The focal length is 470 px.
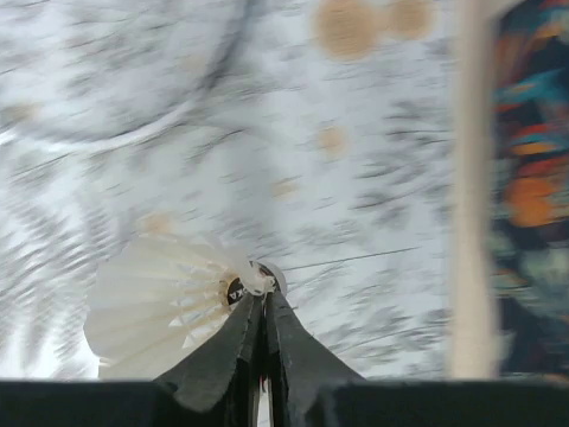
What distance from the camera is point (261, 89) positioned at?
0.278m

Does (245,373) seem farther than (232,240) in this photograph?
No

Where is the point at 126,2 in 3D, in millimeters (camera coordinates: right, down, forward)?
(-89, -118, 264)

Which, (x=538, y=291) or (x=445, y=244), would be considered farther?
(x=445, y=244)

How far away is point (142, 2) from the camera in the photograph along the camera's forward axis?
0.265 metres

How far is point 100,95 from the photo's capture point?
262 mm

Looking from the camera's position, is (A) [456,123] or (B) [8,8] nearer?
(B) [8,8]

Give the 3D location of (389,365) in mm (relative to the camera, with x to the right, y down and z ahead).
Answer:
(68, 98, 296)

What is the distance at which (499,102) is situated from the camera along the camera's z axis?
10.25 inches

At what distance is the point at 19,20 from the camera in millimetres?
254

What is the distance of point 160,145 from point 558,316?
0.229m

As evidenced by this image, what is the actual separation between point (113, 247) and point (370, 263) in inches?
6.14

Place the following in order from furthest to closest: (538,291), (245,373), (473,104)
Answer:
(473,104) → (538,291) → (245,373)

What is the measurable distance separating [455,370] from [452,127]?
15.5 centimetres

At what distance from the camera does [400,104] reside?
292mm

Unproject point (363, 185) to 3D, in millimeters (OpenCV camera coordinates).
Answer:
(48, -17, 290)

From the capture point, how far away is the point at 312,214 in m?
0.285

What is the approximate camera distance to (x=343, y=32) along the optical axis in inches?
11.22

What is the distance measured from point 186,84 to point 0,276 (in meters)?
0.153

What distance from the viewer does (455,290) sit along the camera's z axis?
29.8 cm

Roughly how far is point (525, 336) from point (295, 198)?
150mm

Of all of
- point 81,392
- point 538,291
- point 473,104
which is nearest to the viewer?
point 81,392

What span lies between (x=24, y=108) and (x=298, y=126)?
0.155m
